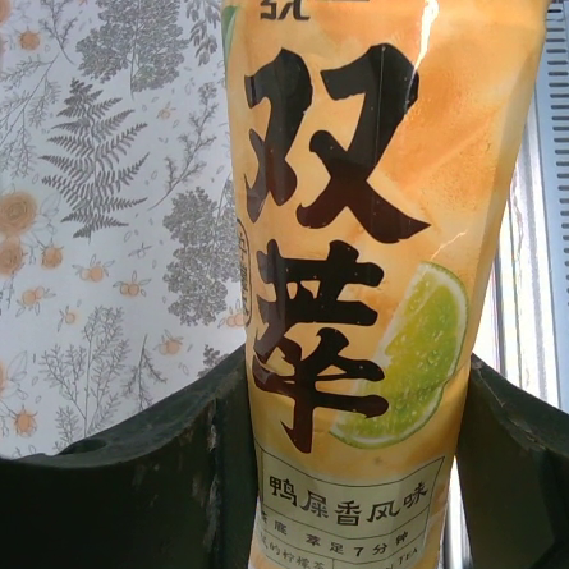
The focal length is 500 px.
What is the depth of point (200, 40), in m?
0.47
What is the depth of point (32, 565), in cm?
5.0
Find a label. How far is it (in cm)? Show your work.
Position in the image: (342, 535)
Opposite edges: (260, 513), (427, 526)
Span in pixels = sqrt((427 - 260)^2 + (526 - 513)^2) = 168 px
Physical span ≈ 4.1 cm
Depth = focal length * physical span / span in pixels = 500 * 4.1 / 168 = 12.2 cm
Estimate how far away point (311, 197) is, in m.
0.08
